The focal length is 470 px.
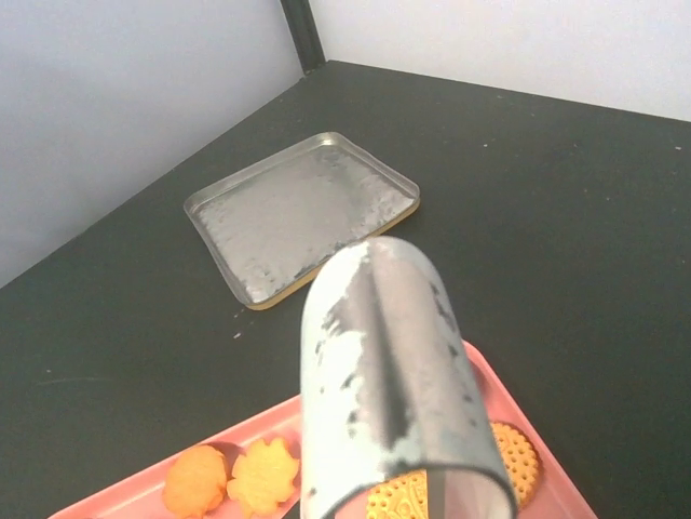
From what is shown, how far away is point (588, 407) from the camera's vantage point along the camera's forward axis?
0.862 ft

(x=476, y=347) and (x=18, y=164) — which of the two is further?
(x=18, y=164)

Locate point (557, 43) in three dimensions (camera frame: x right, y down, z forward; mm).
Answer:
(224, -228, 475)

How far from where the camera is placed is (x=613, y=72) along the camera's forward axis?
1.488ft

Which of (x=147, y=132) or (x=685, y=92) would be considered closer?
(x=685, y=92)

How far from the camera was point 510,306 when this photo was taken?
1.065ft

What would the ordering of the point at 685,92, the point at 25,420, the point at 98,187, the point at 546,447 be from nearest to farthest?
the point at 546,447 → the point at 25,420 → the point at 685,92 → the point at 98,187

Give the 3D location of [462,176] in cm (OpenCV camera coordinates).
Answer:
(11.2, -7.9, 43.9)

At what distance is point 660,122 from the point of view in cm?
42.2

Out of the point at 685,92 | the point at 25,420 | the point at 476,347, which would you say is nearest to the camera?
the point at 476,347

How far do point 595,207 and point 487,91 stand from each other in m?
0.231

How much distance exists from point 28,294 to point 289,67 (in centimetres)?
47.7

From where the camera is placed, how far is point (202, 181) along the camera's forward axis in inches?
21.63

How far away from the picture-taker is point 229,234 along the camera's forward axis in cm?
45.9

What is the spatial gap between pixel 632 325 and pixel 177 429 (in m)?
0.312

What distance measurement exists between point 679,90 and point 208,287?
478 mm

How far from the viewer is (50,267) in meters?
0.503

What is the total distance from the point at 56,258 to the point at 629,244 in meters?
0.546

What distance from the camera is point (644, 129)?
1.382 feet

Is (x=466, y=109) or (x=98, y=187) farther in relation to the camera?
(x=98, y=187)

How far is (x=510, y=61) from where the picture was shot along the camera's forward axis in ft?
1.721

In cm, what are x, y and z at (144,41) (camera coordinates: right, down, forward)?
(-24.0, -26.2, 58.0)

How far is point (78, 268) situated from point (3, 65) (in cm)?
21.9
